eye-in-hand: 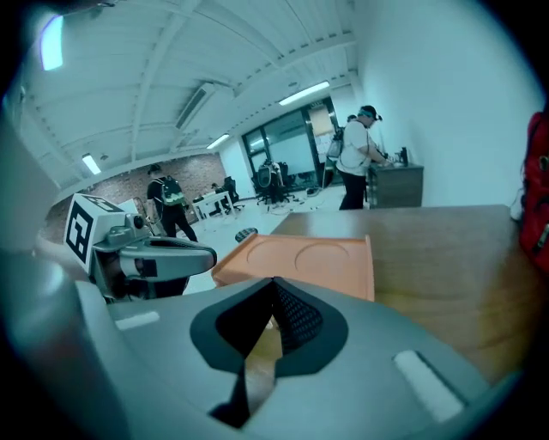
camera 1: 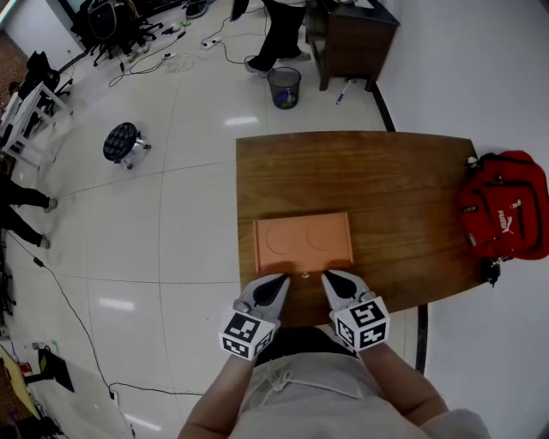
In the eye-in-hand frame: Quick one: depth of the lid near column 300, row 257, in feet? about 0.7 feet
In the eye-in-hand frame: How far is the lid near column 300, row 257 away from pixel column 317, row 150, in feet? about 13.5 feet
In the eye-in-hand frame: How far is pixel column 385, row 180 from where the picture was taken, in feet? about 3.3 feet
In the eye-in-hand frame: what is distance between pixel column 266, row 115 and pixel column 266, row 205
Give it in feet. about 9.7 feet
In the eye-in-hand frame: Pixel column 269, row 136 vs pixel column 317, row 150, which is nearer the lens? pixel column 317, row 150
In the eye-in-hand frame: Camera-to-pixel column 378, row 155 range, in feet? about 3.6 feet
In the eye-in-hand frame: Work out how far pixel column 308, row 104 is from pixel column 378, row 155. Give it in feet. about 10.6 feet
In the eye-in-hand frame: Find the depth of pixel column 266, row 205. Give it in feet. about 12.7 feet
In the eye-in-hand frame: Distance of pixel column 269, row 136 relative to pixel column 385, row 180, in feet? about 13.8 feet
